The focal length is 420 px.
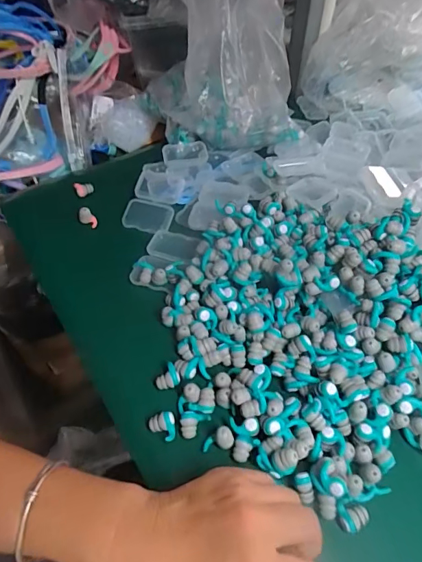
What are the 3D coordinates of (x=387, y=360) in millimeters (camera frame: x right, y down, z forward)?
(145, 65, 344)

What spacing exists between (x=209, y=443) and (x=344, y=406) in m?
0.109

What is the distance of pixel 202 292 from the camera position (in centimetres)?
40.0

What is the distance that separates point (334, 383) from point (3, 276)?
0.473m

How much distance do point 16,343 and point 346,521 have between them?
2.774ft

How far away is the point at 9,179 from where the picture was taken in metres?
0.577

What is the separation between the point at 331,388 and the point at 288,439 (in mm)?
52

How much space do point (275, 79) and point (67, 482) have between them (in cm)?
47.8

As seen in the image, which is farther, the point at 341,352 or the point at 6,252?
the point at 6,252

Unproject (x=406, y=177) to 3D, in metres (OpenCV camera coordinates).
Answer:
(0.233, -0.124, 0.486)

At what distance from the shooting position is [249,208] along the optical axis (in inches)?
17.38

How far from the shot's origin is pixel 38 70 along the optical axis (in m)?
0.548

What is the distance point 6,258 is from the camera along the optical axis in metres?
0.589

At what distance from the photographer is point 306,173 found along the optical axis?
47.2cm

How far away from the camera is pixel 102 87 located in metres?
0.614

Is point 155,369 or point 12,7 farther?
point 12,7

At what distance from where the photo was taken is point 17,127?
582 millimetres

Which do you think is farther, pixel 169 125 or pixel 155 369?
pixel 169 125

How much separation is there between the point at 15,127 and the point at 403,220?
0.512 meters

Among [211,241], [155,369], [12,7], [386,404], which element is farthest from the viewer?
[12,7]

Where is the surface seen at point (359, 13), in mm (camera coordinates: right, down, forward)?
(192, -346, 518)

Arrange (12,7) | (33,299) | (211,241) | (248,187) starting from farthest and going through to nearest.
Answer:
(33,299) > (12,7) > (248,187) > (211,241)

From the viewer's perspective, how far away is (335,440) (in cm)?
32.1
